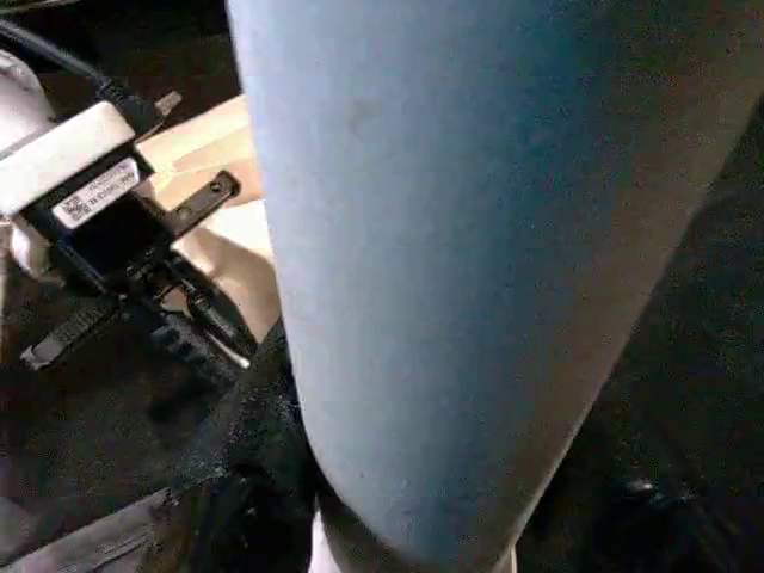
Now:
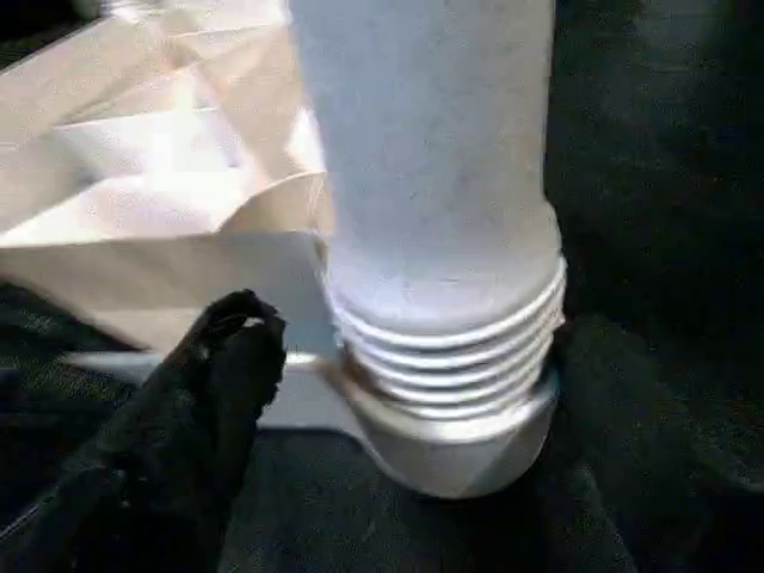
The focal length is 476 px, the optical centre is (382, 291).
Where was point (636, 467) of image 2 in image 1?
on the gripper
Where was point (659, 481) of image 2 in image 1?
on the gripper
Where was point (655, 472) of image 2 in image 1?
on the gripper
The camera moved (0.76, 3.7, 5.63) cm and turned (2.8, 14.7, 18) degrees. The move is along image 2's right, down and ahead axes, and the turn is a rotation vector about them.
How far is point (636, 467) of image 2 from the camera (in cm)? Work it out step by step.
In image 1: it moves with the camera, so can't triangulate
Depth by eye ≈ 6.7 cm
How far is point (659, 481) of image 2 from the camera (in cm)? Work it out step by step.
In image 1: it moves with the camera, so can't triangulate
Depth by eye ≈ 6.4 cm
